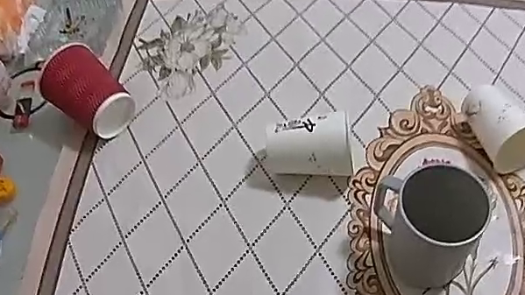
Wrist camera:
the grey mug @ (437,221) ↔ the white paper cup @ (510,134) distance: 0.14 m
estimated depth of the white paper cup @ (510,134): 0.52 m
greater camera distance (the red paper cup @ (77,82), the grey mug): the red paper cup
